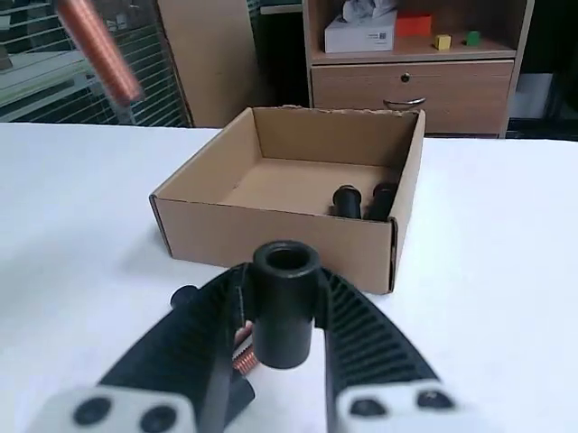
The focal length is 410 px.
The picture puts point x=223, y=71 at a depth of 137.6 centimetres.
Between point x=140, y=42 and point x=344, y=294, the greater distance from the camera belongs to point x=140, y=42.
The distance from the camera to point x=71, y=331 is 23.9 centimetres.
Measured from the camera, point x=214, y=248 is 26.9 centimetres away.
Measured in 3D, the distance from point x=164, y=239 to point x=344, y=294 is 19.3 centimetres.
